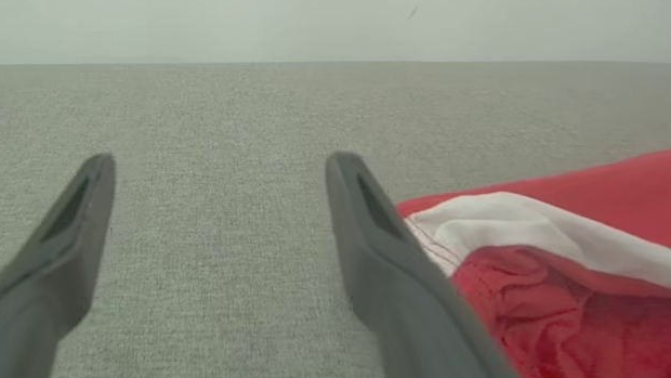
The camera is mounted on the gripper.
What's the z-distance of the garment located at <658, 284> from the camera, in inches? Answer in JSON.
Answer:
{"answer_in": 8.9}
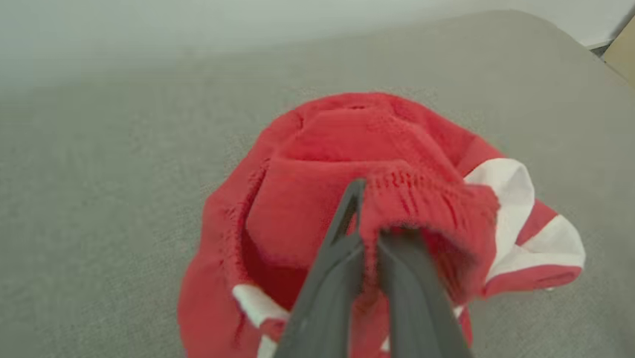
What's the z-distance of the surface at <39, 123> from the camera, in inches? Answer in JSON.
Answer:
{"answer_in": 10.7}
